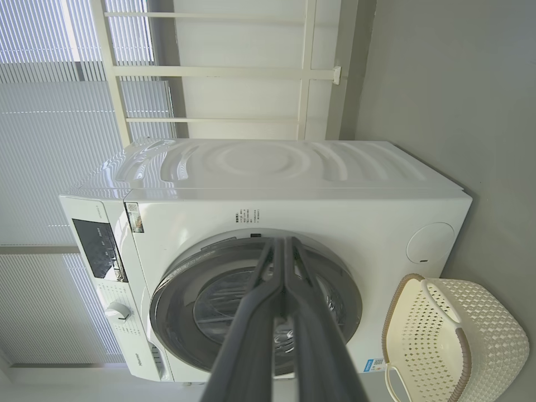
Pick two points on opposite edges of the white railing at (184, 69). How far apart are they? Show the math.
True size ≈ 75.4 cm
Edge pixels: (105, 72), (310, 65)
Size in pixels = √((310 − 105)² + (72 − 65)²) = 205 px
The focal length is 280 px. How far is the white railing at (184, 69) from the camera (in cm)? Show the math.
Depth = focal length × true size ÷ size in pixels = 280 × 75.4 ÷ 205 = 103.0 cm
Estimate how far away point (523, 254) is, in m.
0.442
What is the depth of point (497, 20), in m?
0.473
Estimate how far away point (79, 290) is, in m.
1.631
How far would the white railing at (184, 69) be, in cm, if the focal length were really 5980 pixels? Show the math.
Depth = focal length × true size ÷ size in pixels = 5980 × 75.4 ÷ 205 = 2199.5 cm
